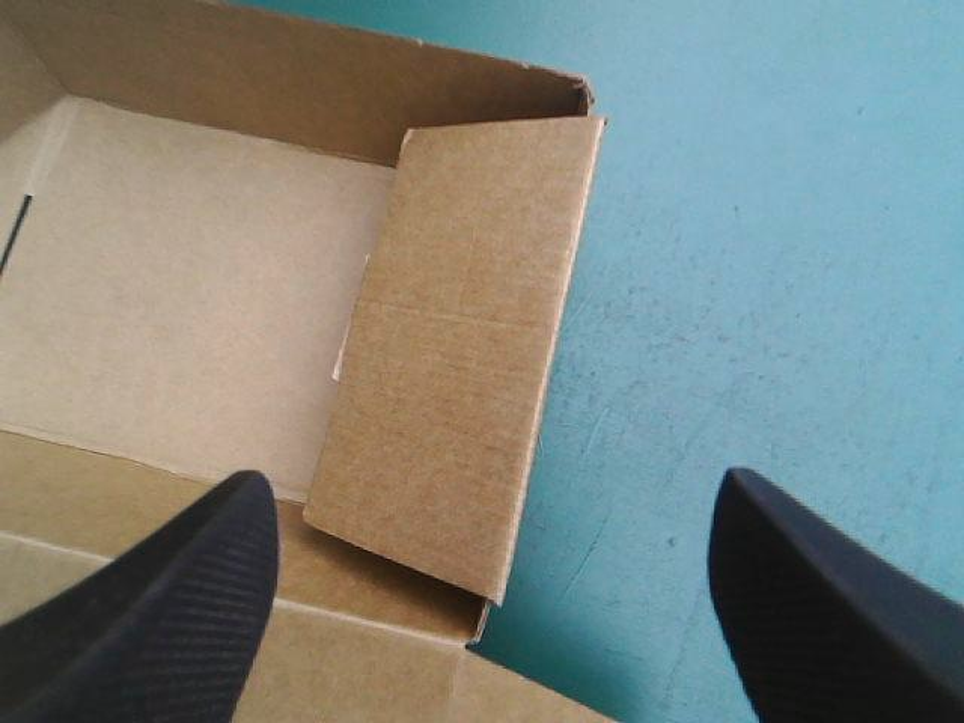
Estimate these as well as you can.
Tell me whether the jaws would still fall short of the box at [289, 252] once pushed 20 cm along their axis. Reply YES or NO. YES
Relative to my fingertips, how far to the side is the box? Relative to the jaws, the side-to-side position of the box is 10.1 cm to the left.
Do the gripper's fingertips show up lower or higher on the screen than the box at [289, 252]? The gripper's fingertips are lower in the photo.
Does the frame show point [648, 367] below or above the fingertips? In the frame, point [648, 367] is above the fingertips.
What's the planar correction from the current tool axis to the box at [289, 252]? Aligning the claw with the box at [289, 252] in the gripper frame takes 10.1 cm to the left and 2.8 cm down.
